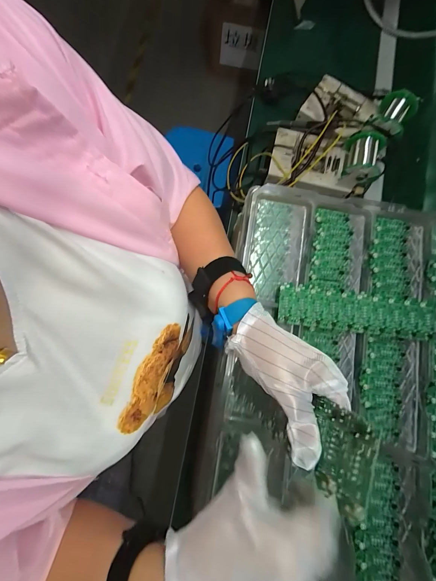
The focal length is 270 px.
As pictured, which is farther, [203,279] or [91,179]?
[203,279]

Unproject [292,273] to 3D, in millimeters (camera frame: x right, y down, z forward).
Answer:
(119, -30, 441)

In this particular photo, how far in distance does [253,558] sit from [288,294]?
285 mm

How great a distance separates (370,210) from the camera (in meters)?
0.449

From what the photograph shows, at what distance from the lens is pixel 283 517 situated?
0.711ft

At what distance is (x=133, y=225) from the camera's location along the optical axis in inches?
8.12

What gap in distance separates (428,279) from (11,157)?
1.765 feet

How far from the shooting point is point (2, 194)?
0.462 feet

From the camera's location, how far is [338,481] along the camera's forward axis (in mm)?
192

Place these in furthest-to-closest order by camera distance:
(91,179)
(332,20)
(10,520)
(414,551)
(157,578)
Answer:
(332,20) → (414,551) → (157,578) → (10,520) → (91,179)

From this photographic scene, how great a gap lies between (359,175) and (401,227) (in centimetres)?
15.0

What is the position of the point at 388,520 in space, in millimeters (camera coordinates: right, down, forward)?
(227, 305, 391)

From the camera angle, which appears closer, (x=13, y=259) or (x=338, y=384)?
(x=13, y=259)

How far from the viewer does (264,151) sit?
1.914ft

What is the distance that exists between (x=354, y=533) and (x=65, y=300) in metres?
0.471

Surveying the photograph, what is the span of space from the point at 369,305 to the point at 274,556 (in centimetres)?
32.3

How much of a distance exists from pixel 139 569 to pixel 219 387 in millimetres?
212

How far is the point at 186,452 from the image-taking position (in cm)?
42.7

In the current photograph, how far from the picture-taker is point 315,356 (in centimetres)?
22.9

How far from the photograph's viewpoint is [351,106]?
22.98 inches

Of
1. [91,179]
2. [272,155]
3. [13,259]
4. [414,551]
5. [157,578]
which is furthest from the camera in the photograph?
[272,155]

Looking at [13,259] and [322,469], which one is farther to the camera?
[322,469]

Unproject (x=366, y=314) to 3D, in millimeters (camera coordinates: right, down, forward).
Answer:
(217, 32, 410)
